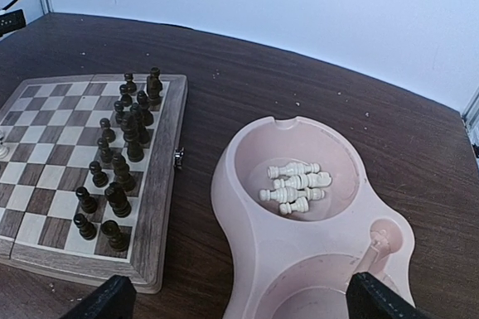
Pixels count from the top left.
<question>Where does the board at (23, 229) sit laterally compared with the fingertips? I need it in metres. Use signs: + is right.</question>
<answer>-0.203</answer>
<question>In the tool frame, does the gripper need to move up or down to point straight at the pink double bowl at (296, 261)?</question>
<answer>down</answer>
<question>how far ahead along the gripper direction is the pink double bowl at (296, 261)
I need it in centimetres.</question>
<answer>7.7</answer>
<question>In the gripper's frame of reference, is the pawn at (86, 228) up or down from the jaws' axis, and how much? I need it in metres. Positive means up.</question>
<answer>-0.059</answer>
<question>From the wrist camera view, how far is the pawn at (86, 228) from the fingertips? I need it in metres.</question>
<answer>0.169</answer>
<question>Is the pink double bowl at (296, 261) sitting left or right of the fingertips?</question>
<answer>right</answer>
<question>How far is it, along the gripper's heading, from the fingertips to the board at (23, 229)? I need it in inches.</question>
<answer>3.6</answer>
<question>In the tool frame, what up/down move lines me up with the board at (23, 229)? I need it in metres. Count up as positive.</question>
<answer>-0.069</answer>
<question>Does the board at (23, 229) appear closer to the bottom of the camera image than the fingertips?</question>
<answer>no</answer>
